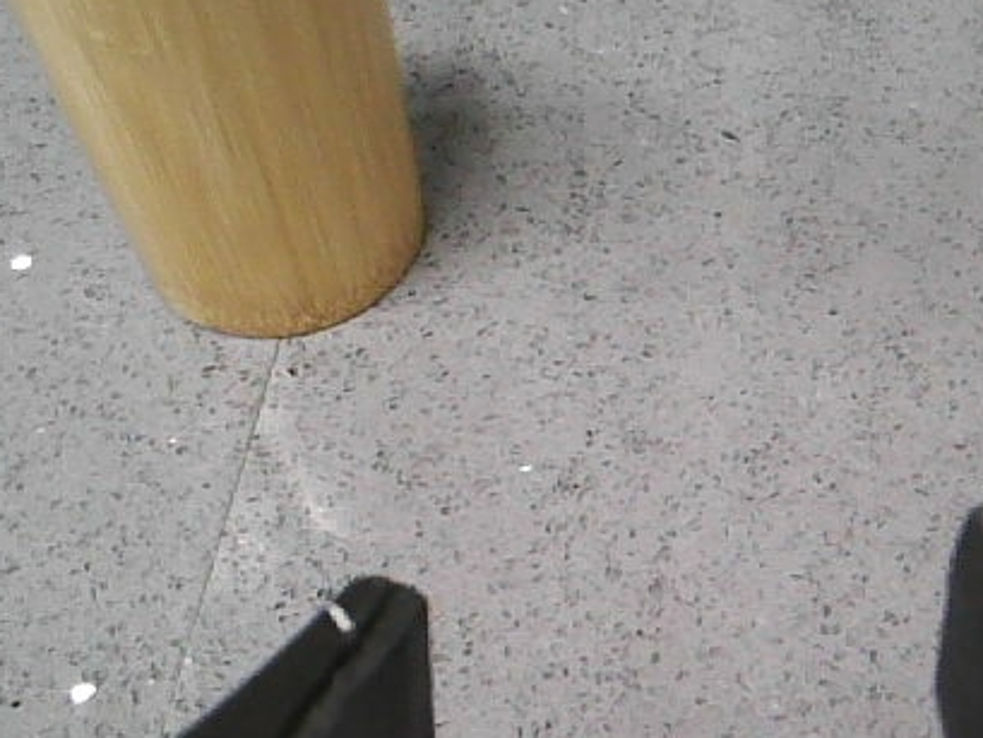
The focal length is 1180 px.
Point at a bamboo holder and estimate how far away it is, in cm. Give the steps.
Position in the image: (217, 51)
Endpoints: (50, 74), (388, 12)
Span in the image = sqrt((388 - 50)^2 + (74 - 12)^2) = 344 px
Actual span ≈ 7.5 cm
Depth = focal length * actual span / span in the image = 1180 * 7.5 / 344 = 25.7 cm
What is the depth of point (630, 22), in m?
0.412
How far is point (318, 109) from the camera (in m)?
0.274
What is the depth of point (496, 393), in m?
0.322
